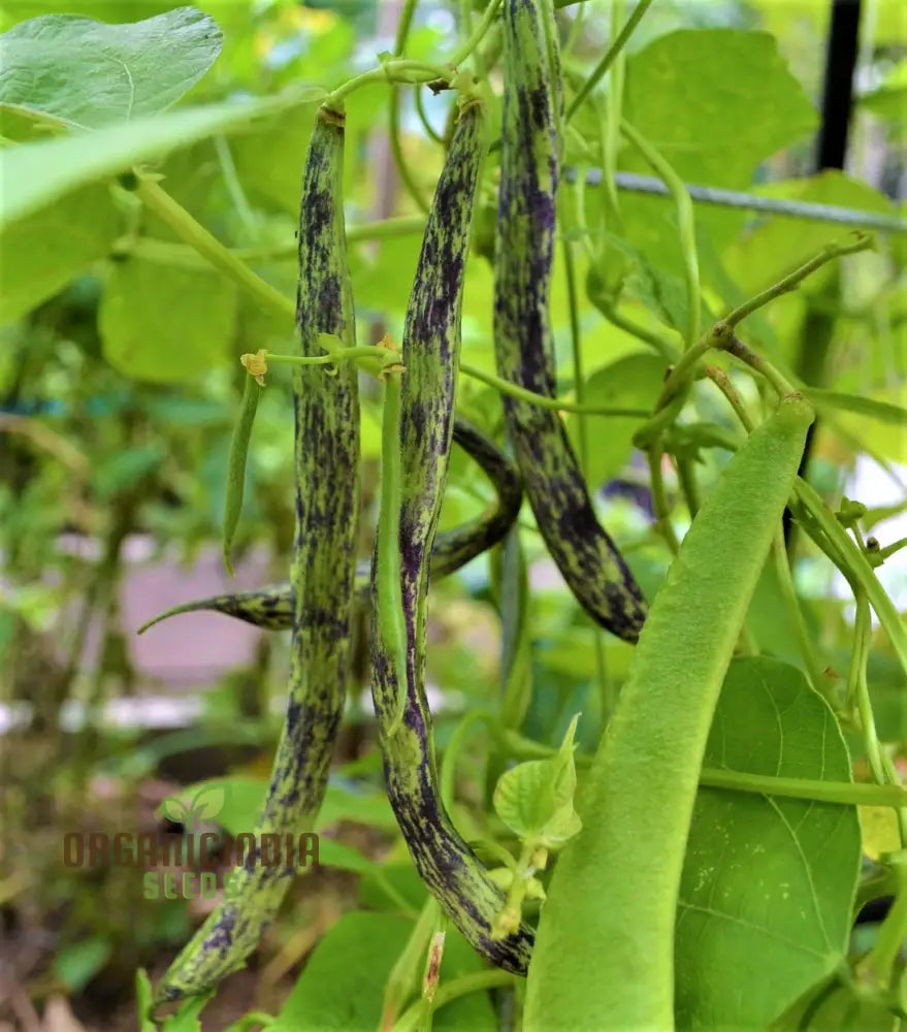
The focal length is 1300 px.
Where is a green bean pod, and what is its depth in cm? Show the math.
Pixel: (306, 578)
Opposite edges: (226, 974), (337, 114)
Apparent size = √((337 − 226)² + (974 − 114)²) = 867 px
Physical size ≈ 15.4 cm
Distance from the camera = focal length × physical size ÷ apparent size = 1300 × 15.4 ÷ 867 = 23.1 cm
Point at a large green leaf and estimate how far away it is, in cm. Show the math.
Pixel: (715, 103)
Opposite edges: (626, 83), (814, 124)
Apparent size = √((814 − 626)² + (124 − 83)²) = 192 px
Physical size ≈ 4.7 cm
Distance from the camera = focal length × physical size ÷ apparent size = 1300 × 4.7 ÷ 192 = 31.8 cm
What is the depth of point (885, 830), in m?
0.261
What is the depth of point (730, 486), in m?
0.207
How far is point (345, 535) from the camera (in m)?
0.228
